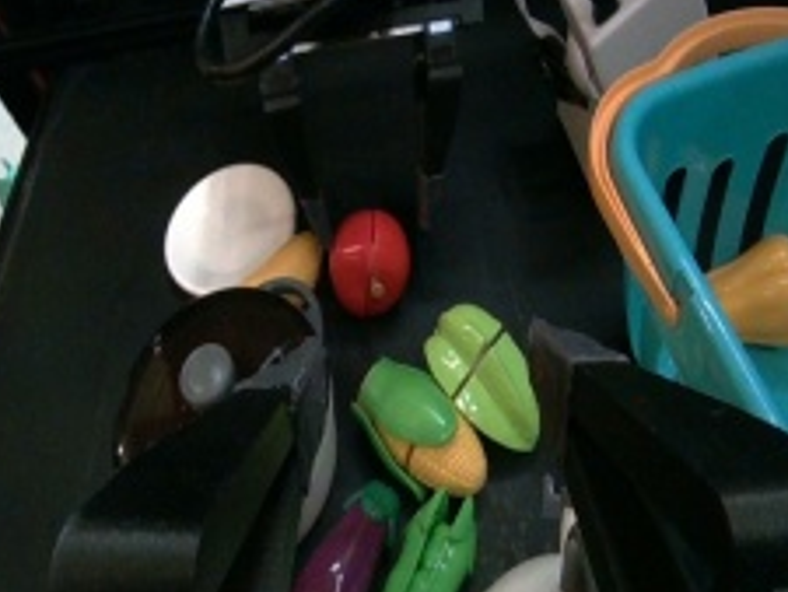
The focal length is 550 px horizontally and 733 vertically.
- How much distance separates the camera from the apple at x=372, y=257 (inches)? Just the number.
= 14.0
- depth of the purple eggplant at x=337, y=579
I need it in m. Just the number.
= 0.271
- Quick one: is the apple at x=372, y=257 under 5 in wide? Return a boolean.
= True
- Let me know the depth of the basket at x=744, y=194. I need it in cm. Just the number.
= 32.1
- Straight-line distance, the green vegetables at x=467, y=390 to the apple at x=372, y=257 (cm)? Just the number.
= 9.2
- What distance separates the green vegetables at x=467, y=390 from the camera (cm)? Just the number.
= 31.3
